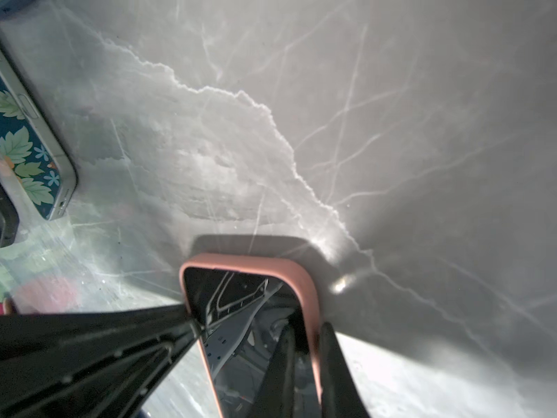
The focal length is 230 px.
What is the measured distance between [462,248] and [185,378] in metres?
0.199

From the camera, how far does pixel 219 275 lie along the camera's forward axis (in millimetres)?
112

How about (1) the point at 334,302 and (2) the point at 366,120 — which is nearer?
(2) the point at 366,120

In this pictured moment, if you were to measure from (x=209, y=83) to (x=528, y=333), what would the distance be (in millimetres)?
139

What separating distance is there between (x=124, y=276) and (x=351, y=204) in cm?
18.0

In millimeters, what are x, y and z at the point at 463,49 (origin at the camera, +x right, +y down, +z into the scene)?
(48, -39, 55)

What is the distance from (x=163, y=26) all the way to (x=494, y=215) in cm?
13.9

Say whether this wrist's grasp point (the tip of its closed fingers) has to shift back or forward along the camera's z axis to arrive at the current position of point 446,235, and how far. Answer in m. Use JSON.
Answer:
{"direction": "back", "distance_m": 0.027}

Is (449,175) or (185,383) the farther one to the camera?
(185,383)

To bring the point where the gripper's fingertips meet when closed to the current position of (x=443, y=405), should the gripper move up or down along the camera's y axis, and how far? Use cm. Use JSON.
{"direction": "down", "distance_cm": 2.4}

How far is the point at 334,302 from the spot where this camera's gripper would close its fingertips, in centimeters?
1.8

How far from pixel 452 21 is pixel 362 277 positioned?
0.079 m

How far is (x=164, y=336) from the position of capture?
0.391ft

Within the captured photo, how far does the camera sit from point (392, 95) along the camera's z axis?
0.215 ft

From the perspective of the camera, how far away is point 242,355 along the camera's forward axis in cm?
11.7

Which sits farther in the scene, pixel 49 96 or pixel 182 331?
pixel 49 96

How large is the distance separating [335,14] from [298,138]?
3.7 centimetres

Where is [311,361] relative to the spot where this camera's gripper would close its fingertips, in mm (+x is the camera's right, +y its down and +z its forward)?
(4, 12, 3)

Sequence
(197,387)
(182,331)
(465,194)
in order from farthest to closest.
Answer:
(197,387) > (182,331) > (465,194)

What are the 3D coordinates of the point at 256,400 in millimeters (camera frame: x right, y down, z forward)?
(-5, 46, 62)

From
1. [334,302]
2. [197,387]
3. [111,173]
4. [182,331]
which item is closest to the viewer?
[334,302]

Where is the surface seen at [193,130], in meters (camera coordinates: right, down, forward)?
(-0.037, -0.034, 0.110)

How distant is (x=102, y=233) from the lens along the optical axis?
7.28 inches

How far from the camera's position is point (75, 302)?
25.1cm

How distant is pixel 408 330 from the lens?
0.275 feet

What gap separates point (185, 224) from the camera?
0.133 metres

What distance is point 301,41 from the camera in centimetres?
7.5
